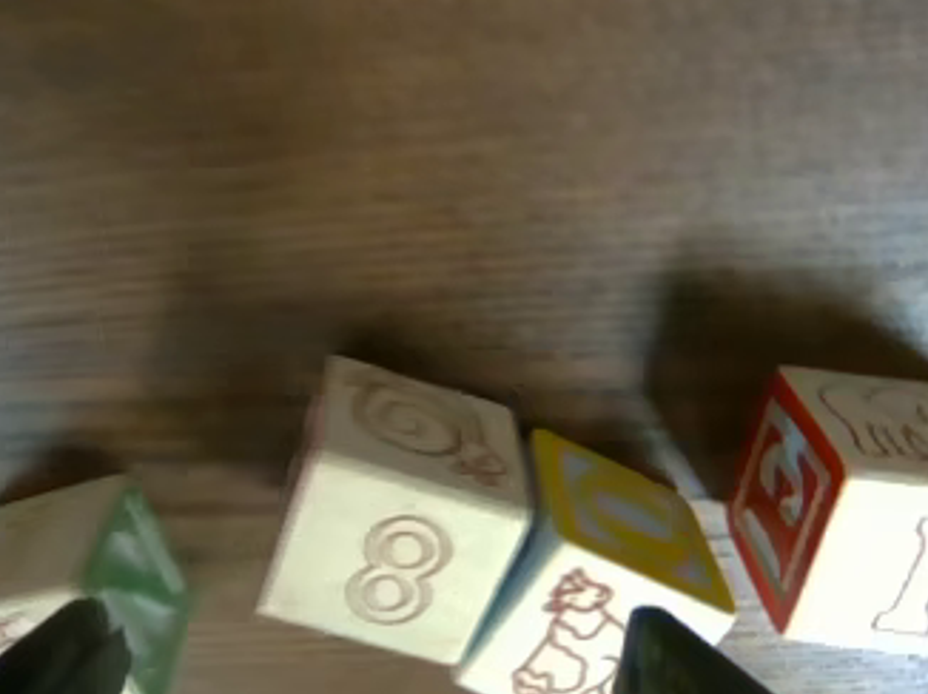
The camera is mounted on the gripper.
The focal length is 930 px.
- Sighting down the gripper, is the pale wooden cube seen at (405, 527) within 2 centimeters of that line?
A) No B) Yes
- B
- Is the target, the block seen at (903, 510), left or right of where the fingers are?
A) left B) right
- B
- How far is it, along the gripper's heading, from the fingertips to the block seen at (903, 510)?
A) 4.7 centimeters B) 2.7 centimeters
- B
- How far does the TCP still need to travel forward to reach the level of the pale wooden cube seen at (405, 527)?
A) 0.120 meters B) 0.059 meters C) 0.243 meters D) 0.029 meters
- D
